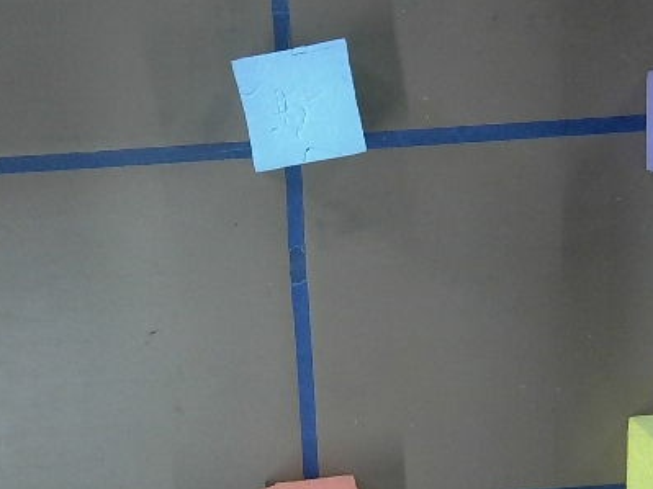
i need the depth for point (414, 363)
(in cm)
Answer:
48.0
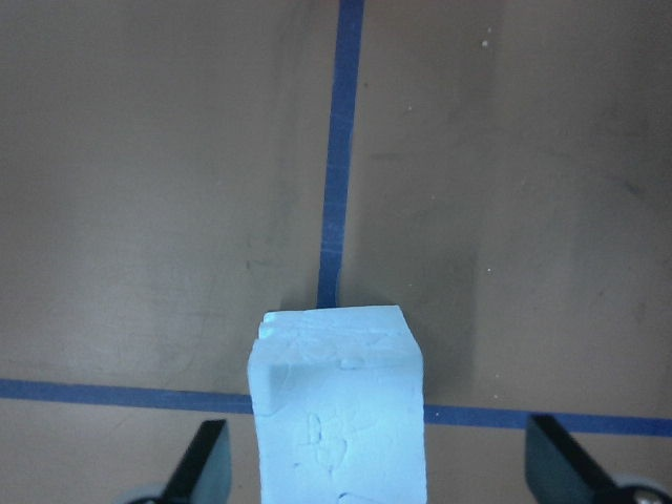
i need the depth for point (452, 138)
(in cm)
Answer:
20.5
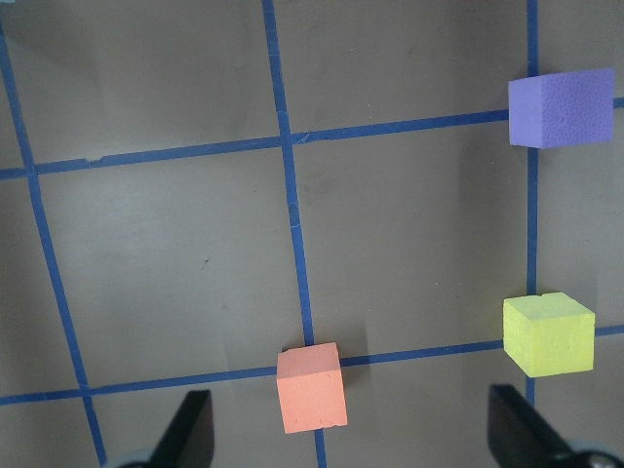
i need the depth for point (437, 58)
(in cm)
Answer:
41.5
